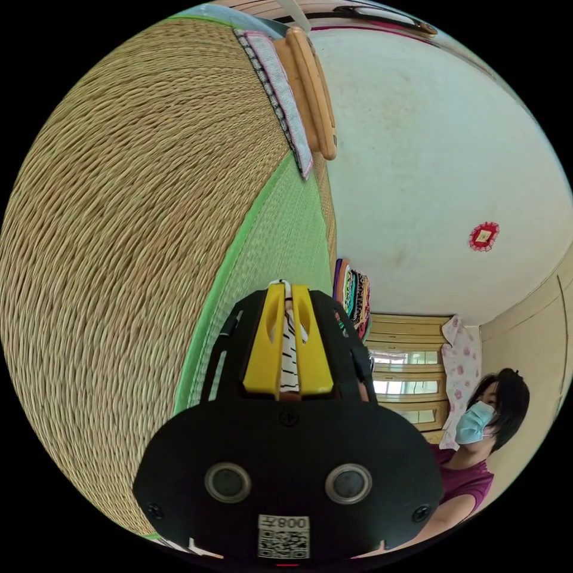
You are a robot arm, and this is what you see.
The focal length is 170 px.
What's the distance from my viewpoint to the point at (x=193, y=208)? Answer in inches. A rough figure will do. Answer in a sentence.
Looking through the camera, the point at (x=193, y=208) is about 6in away.
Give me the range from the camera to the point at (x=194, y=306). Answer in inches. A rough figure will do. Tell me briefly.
Measured from the camera, the point at (x=194, y=306) is 6in away.
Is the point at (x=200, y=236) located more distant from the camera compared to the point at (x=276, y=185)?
no
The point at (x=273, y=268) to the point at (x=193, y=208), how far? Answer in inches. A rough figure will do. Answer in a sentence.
The point at (x=273, y=268) and the point at (x=193, y=208) sit about 8in from each other.
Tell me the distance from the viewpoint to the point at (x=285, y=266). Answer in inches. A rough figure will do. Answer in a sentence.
The z-distance from the camera to the point at (x=285, y=266) is 16in.
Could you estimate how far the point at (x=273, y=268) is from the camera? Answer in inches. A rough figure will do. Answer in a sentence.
The image puts the point at (x=273, y=268) at a depth of 13in.
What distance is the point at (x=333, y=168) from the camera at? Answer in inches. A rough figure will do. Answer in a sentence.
From the viewpoint of this photo, the point at (x=333, y=168) is 37in away.
